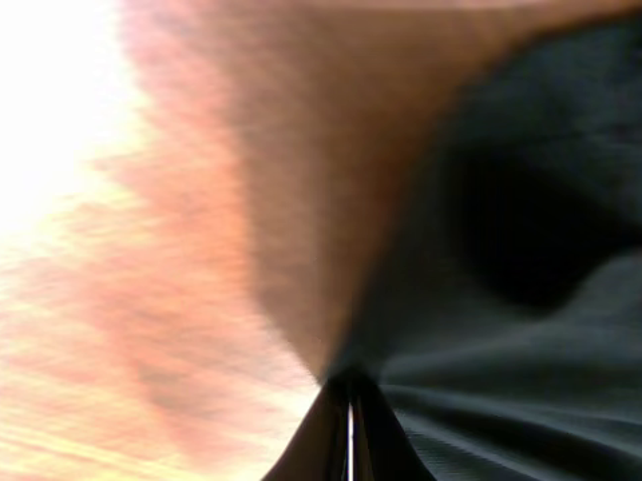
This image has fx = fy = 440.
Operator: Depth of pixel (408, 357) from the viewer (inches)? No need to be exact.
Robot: Depth: 4 inches.
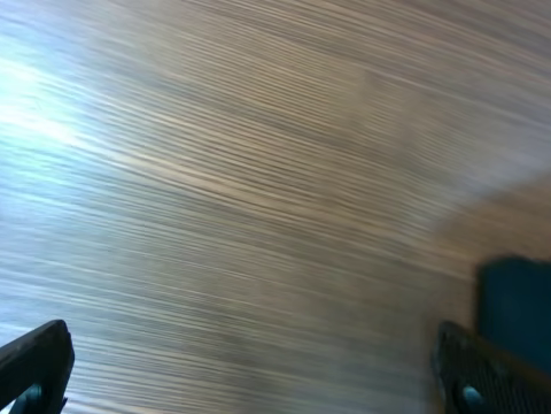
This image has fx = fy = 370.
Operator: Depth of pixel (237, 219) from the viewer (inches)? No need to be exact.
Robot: Depth: 8 inches.
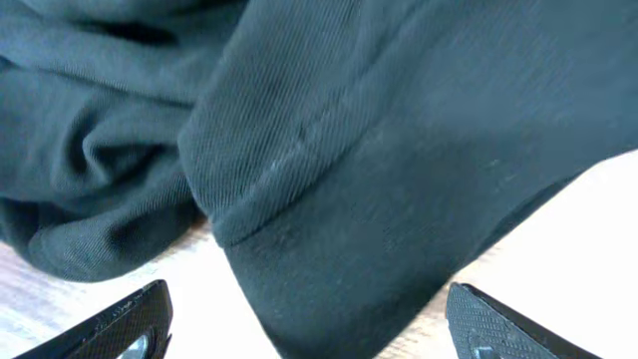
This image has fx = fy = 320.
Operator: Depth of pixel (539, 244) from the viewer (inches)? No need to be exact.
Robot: Depth: 4 inches.
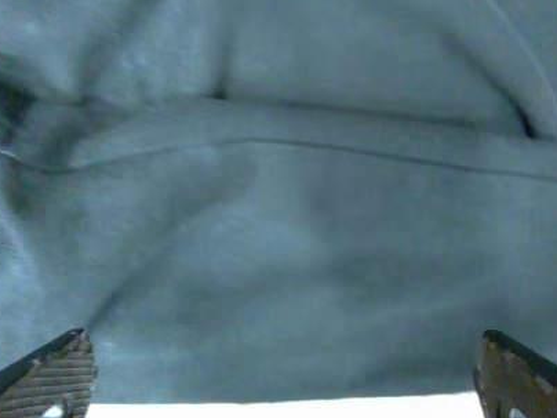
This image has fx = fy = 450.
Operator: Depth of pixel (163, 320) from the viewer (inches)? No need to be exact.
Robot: Depth: 7 inches.
